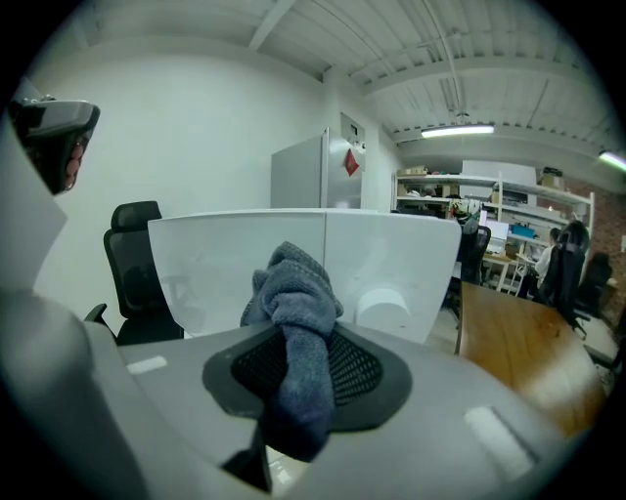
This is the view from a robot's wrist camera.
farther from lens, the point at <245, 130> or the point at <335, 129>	the point at <335, 129>
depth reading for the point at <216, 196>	948 mm
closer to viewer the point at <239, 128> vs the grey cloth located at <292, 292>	the grey cloth located at <292, 292>
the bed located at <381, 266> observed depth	bed not visible
